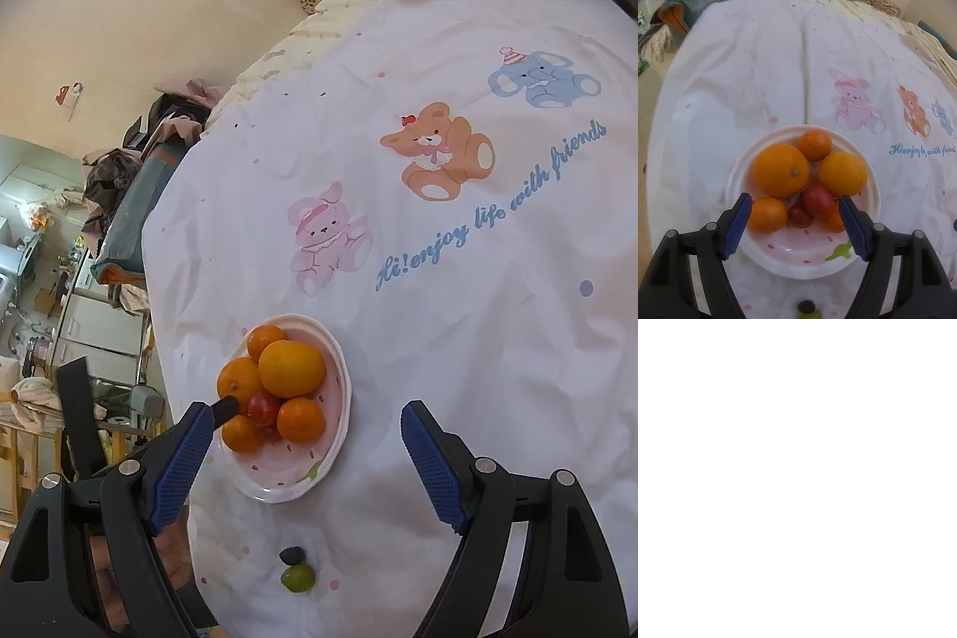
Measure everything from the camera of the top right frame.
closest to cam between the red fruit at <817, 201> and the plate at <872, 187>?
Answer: The red fruit
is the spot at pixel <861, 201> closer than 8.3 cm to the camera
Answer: Nope
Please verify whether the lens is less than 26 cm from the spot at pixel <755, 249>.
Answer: Yep
